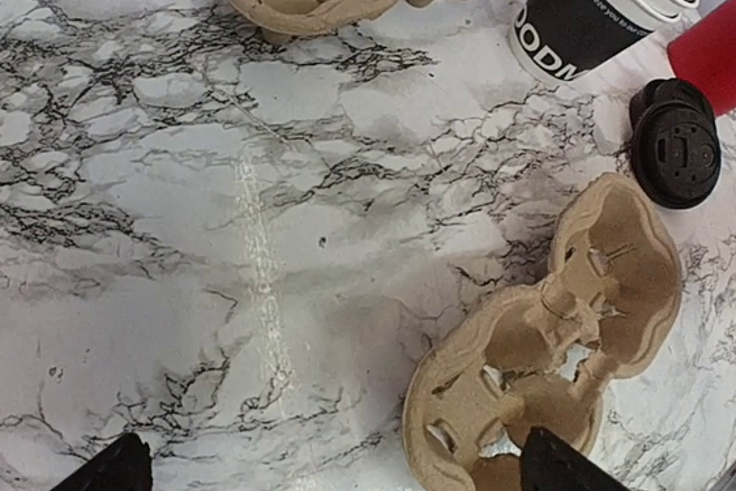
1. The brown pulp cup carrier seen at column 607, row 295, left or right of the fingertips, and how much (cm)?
17.9 cm to the right, more or less.
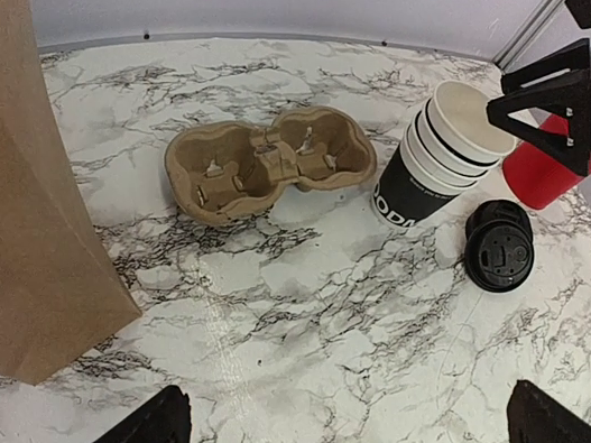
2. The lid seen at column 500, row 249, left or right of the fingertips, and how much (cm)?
18.0 cm to the right, more or less.
